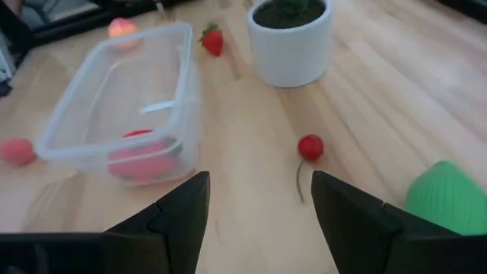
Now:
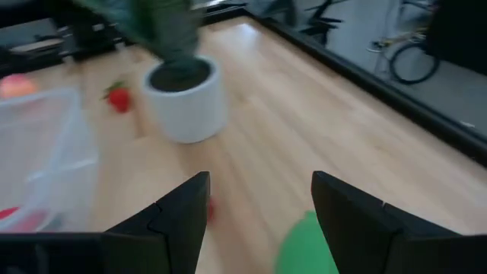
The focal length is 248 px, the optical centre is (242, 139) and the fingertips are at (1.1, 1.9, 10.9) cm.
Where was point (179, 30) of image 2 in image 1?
out of view
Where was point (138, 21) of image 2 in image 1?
out of view
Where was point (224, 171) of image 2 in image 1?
[328, 116]
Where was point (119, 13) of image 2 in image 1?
out of view
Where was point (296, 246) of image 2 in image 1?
[423, 197]
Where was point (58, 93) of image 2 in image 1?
[172, 28]
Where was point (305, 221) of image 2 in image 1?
[434, 172]
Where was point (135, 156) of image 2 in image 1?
[234, 97]
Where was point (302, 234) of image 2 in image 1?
[430, 186]
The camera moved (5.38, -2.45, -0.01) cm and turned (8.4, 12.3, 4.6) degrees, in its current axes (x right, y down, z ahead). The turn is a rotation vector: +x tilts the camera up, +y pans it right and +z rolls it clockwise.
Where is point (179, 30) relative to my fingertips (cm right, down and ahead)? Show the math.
Match in image 1: out of view, so can't triangulate
Depth ≈ 22.5 cm
Right of the camera = (x − centre x) × depth / focal length = (179 − 242) × 22.5 / 248 = -5.7 cm
Down from the camera = (y − centre y) × depth / focal length = (30 − 139) × 22.5 / 248 = -9.9 cm
Offset = (right, down, depth) − fingertips = (-5.7, -9.9, 22.5) − (1.1, 1.9, 10.9) = (-6.8, -11.8, 11.6) cm
Between the fingers? no
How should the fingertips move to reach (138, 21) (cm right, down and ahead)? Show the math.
Match in image 1: out of view, so can't triangulate
Depth ≈ 21.9 cm
Right of the camera ≈ -9.4 cm
Down from the camera ≈ -10.5 cm
Offset = (right, down, depth) − fingertips = (-9.4, -10.5, 21.9) − (1.1, 1.9, 10.9) = (-10.5, -12.4, 11.0) cm
Between the fingers? no
